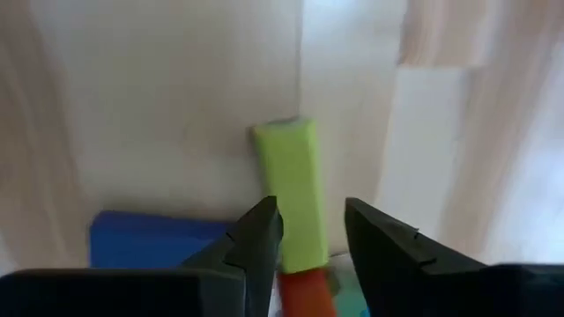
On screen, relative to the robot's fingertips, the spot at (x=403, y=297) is lower.
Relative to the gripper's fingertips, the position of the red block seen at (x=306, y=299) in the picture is lower.
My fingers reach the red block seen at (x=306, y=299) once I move 0.1 cm left, 5.9 cm down and 1.2 cm forward.
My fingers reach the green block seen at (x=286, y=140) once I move 1.1 cm left, 2.1 cm up and 1.7 cm forward.
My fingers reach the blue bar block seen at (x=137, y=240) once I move 7.6 cm left, 2.1 cm down and 0.8 cm forward.
